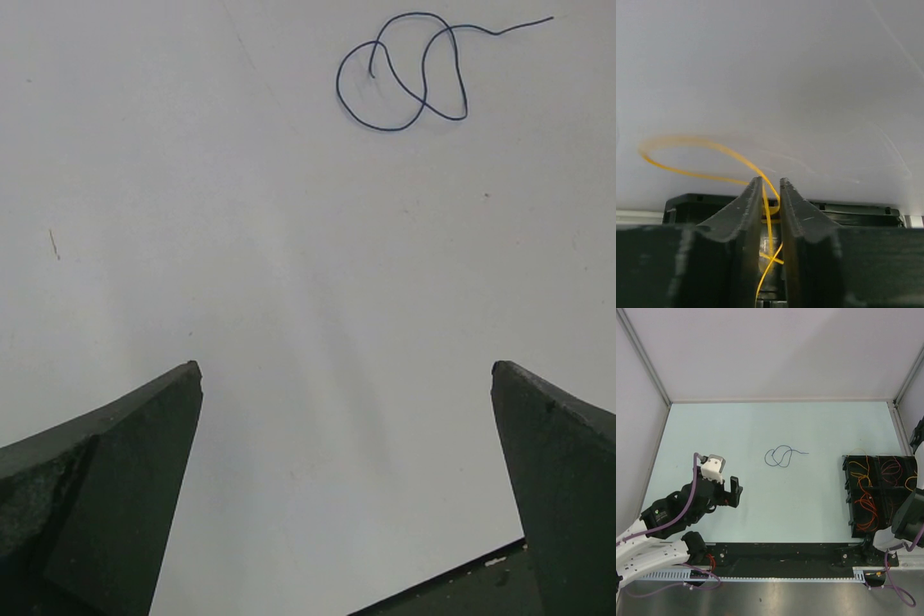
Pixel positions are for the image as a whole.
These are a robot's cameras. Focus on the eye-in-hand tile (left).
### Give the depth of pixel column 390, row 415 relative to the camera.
35 centimetres

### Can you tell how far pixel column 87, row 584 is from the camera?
9 centimetres

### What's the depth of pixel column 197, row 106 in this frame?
41 centimetres

